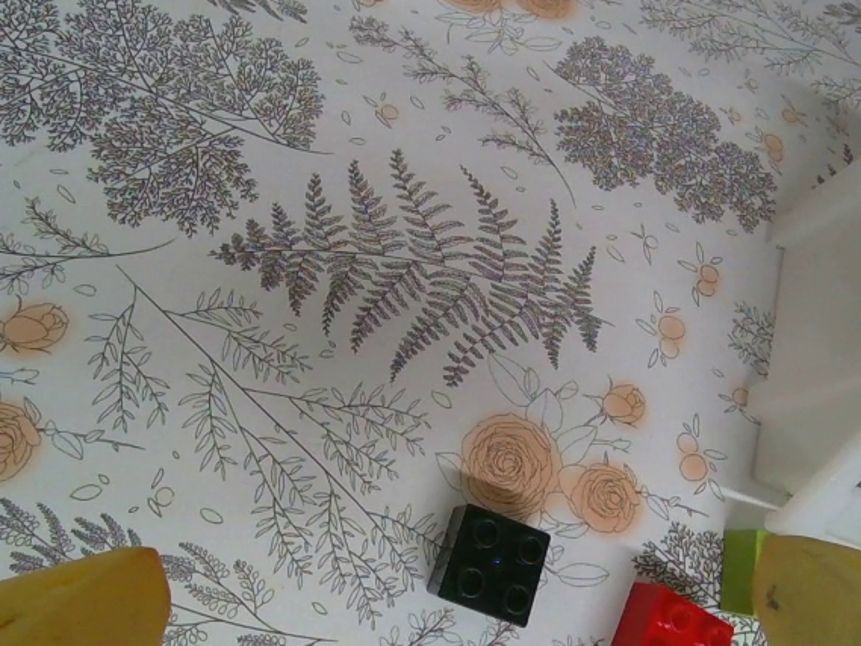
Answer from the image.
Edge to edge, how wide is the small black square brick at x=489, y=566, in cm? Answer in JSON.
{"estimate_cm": 3.4}

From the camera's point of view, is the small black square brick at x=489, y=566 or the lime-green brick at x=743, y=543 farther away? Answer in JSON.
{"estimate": "lime-green brick"}

